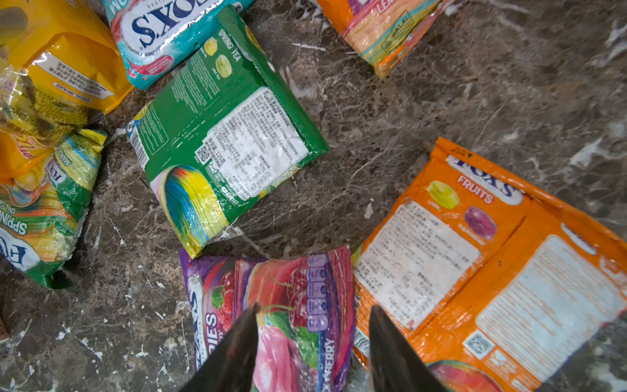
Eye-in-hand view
If the image is rotated 180 degrees, which side of the yellow packet at (64,82) does the orange packet at (458,213) end up on: right or left?
a) left
b) right
a) left
If the two objects switched spots, which would shift left in the camera's view, the yellow packet at (64,82) or the orange packet at (458,213)?
a) the orange packet
b) the yellow packet
a) the orange packet
